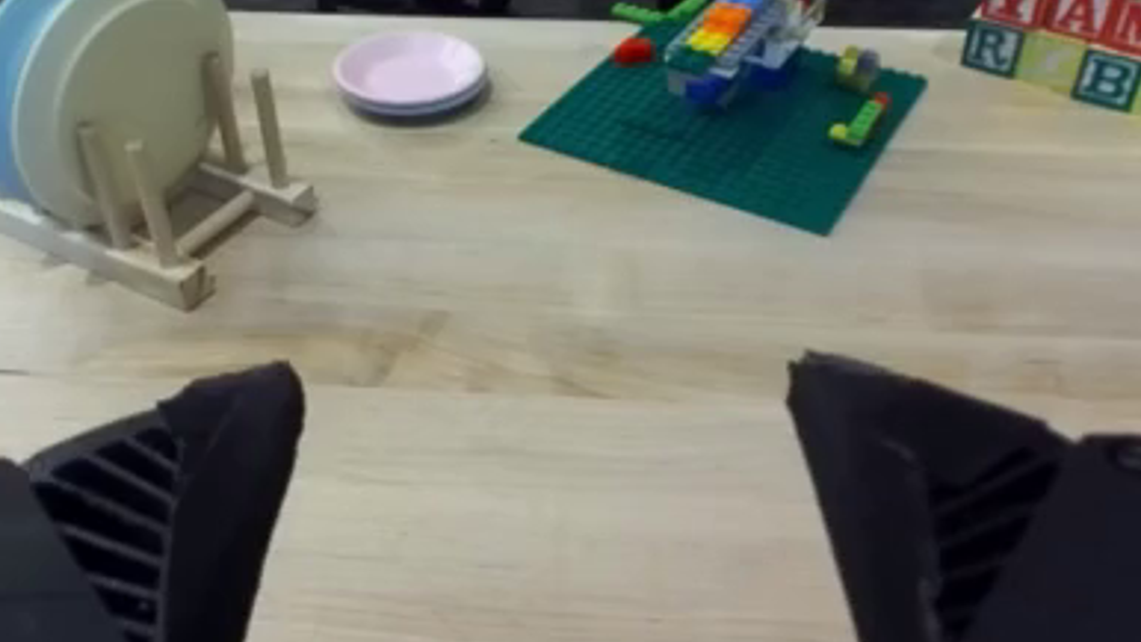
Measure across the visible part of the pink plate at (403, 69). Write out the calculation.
Real span ≈ 7.9 cm
Edges: (332, 71), (483, 71)
Span in pixels = 483 − 332 = 151 px
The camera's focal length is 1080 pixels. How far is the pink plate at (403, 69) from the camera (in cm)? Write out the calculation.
Distance from the camera = focal length × real span ÷ span in pixels = 1080 × 7.9 ÷ 151 = 56.5 cm
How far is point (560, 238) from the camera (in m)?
0.477
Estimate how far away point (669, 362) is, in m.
0.417
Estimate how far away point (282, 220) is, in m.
0.486
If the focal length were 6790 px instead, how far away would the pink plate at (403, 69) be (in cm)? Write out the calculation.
Distance from the camera = focal length × real span ÷ span in pixels = 6790 × 7.9 ÷ 151 = 355.2 cm
